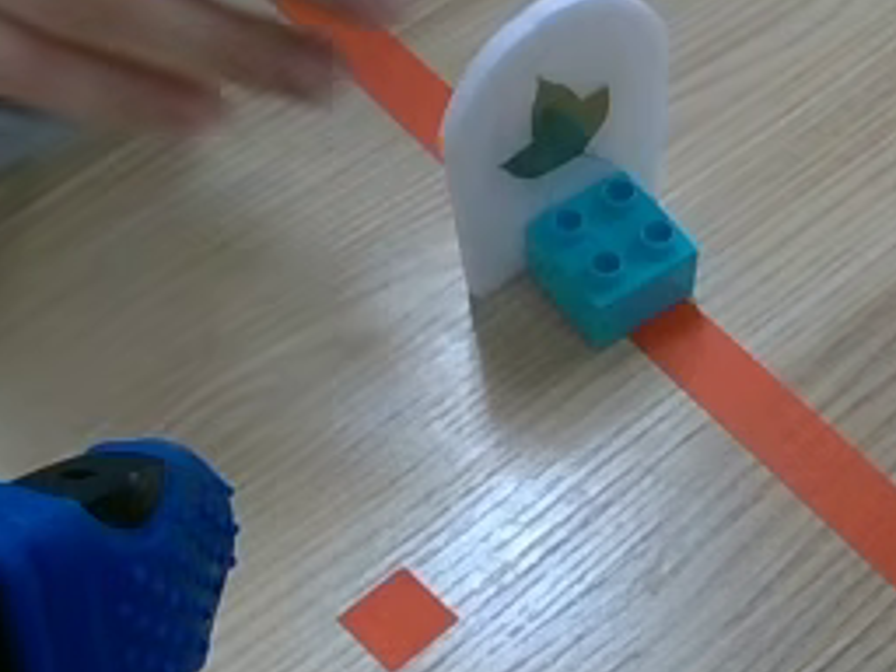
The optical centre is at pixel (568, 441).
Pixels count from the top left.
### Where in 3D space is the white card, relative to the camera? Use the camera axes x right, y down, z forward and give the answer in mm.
(-2, -81, 322)

